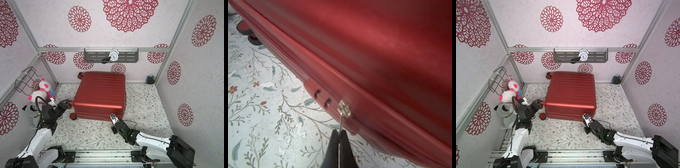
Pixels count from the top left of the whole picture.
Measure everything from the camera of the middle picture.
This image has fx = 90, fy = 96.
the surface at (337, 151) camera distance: 3 in.
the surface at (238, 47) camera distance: 11 in.
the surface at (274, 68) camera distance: 10 in.
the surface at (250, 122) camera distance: 7 in.
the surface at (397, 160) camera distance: 7 in.
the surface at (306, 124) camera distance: 7 in.
